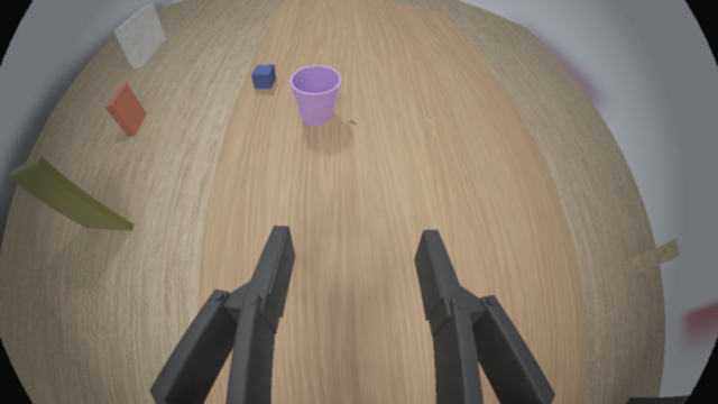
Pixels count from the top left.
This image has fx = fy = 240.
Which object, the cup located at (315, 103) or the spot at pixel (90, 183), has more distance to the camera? spot at pixel (90, 183)
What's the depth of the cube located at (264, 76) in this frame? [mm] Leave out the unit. 424
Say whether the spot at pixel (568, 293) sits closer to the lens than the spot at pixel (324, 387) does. No
